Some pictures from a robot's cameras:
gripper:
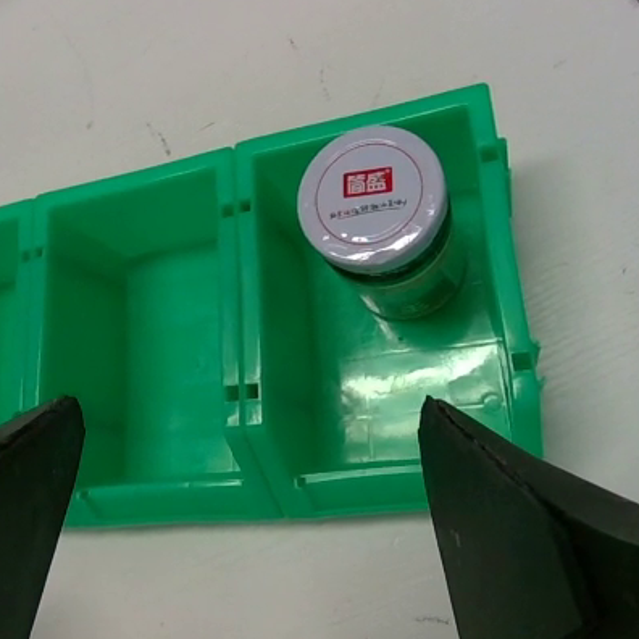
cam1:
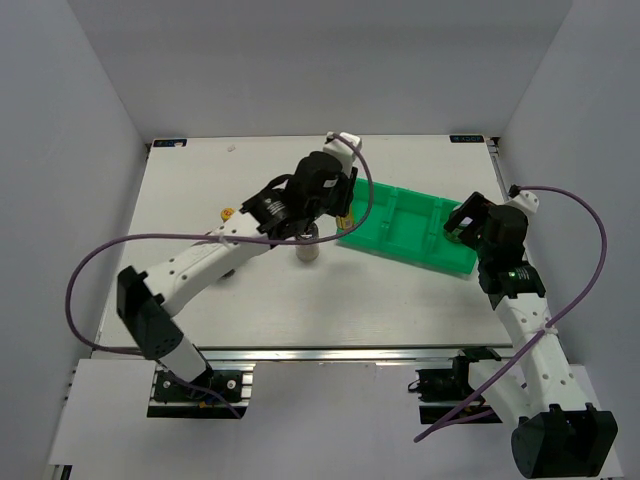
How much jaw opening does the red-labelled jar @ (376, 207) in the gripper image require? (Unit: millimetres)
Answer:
Close to 54 mm.
